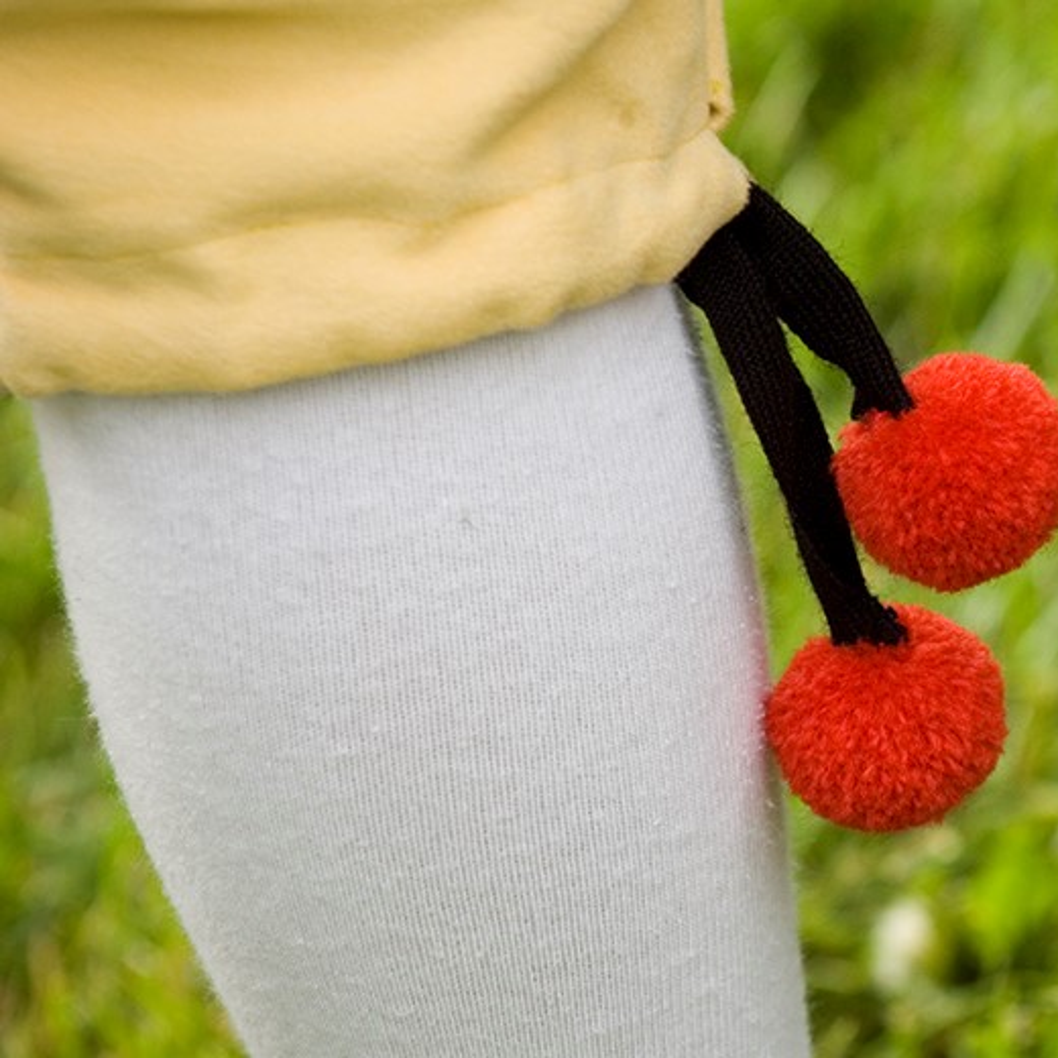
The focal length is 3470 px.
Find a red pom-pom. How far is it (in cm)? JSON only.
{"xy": [890, 725], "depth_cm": 50.8}
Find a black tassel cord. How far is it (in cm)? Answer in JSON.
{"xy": [780, 395], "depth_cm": 51.3}
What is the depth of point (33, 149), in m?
0.470
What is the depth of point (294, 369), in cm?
47.4
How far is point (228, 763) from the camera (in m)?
0.491
